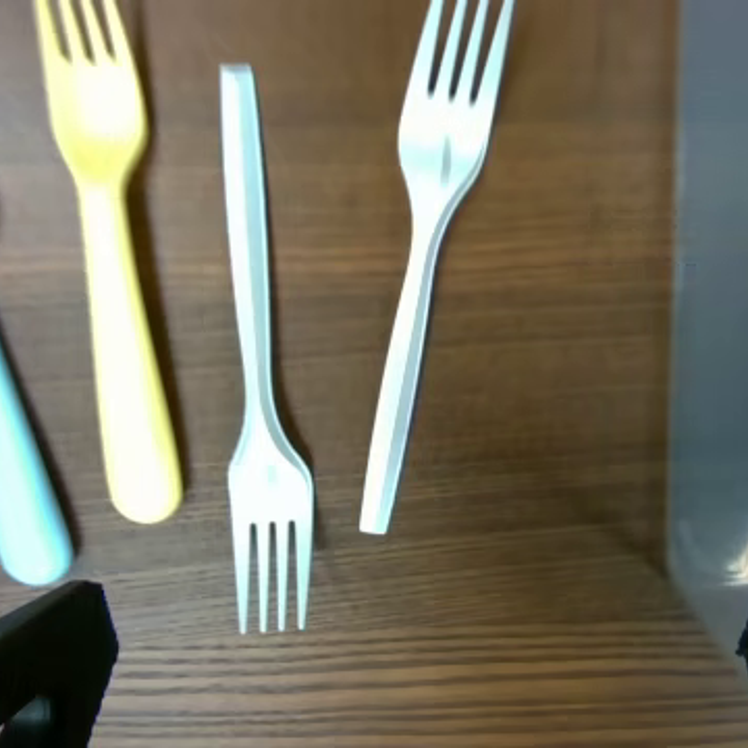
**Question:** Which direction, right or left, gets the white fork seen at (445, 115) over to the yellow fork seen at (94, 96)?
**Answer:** left

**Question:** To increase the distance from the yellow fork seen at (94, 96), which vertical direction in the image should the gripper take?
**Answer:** down

